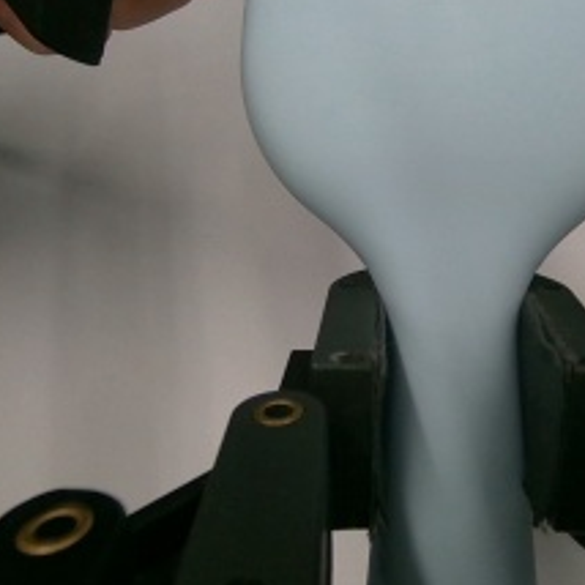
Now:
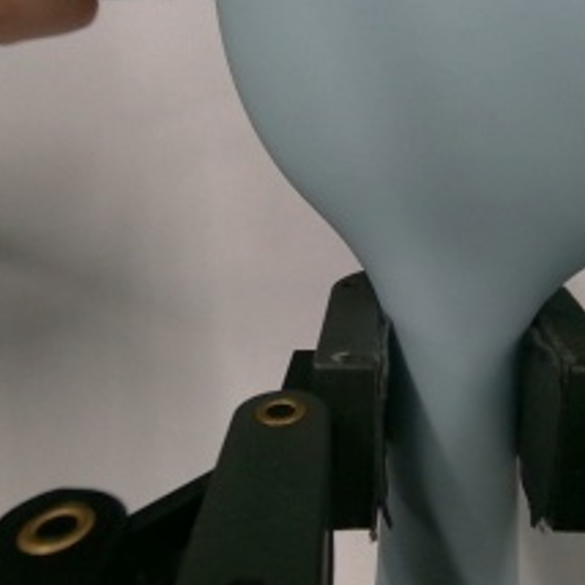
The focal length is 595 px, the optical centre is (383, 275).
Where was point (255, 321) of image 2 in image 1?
[254, 285]
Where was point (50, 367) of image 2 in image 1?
[80, 317]
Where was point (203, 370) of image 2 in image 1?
[209, 324]
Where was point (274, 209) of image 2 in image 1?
[272, 189]
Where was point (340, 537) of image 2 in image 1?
hidden
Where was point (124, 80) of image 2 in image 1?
[140, 65]
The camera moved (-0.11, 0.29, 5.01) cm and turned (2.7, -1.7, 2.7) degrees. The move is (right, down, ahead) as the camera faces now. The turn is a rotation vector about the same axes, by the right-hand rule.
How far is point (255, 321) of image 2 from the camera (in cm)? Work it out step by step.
Same point in image 1: (254, 285)
Lens distortion: small
Corrected for the turn = (254, 285) rotated by (-2.7, 1.7, -2.7) degrees = (273, 319)
Disparity in x = 273 - 255 = 18 px
Pixels from centre = 273 - 383 = -110 px
Depth = (focal length * move right - pixels from centre * move ahead) / disparity = (595 * (-0.11) - (-110) * 5.01) / 18 = (-65.45 - (-551.1)) / 18 = 485.65 / 18 = 27.0 cm
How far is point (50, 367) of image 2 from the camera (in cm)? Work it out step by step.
Same point in image 1: (80, 317)
Lens distortion: small
Corrected for the turn = (80, 317) rotated by (-2.7, 1.7, -2.7) degrees = (103, 358)
Disparity in x = 103 - 50 = 53 px
Pixels from centre = 103 - 383 = -280 px
Depth = (focal length * move right - pixels from centre * move ahead) / disparity = (595 * (-0.11) - (-280) * 5.01) / 53 = (-65.45 - (-1402.8)) / 53 = 1337.35 / 53 = 25.2 cm
